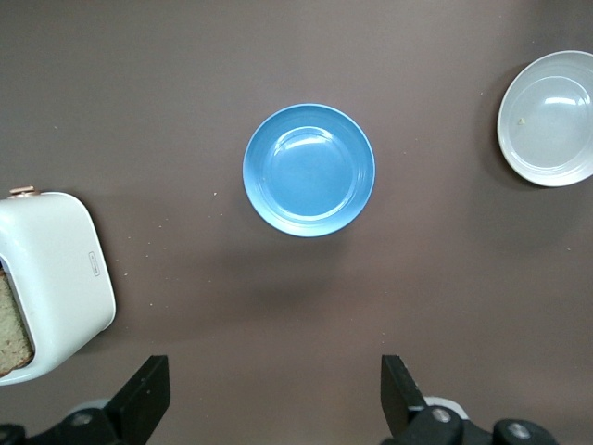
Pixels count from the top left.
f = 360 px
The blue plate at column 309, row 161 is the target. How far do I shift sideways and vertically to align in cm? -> Right by 2.5 cm, then up by 12.7 cm.
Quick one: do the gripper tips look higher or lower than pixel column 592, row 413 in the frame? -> Higher.
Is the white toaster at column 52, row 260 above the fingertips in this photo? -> Yes.
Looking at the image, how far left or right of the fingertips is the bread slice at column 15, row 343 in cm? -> Left by 31.9 cm.
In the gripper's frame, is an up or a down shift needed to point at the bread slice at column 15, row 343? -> Down.
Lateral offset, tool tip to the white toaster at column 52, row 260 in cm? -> Left by 30.4 cm.
